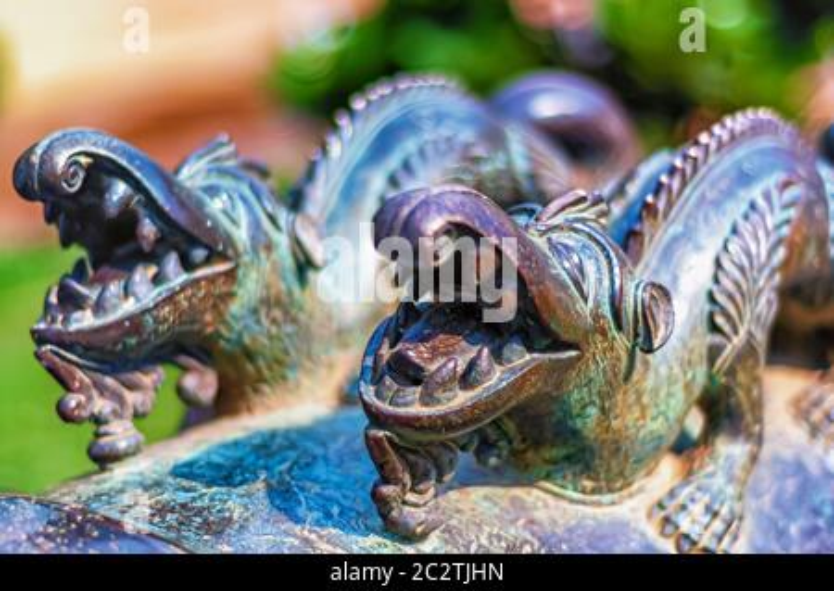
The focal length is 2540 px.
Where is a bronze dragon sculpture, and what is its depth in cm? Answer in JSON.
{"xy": [269, 247], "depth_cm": 109.6}
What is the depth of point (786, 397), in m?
1.199
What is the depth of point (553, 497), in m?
1.031
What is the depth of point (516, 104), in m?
1.391
